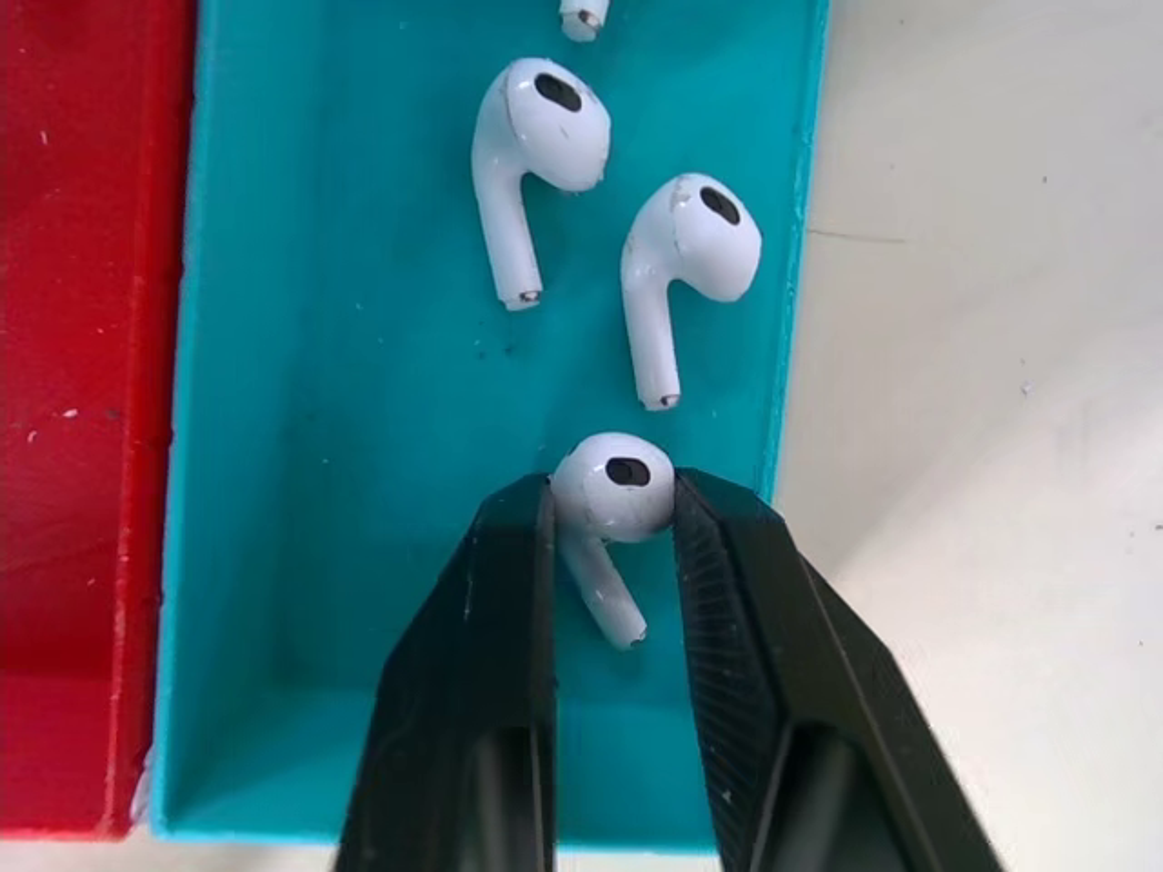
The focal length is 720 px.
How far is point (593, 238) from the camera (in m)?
0.112
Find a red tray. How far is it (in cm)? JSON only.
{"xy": [66, 449], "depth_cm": 11.3}
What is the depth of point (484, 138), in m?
0.101
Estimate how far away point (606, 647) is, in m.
0.112
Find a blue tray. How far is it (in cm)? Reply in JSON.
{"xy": [360, 391], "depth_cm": 11.3}
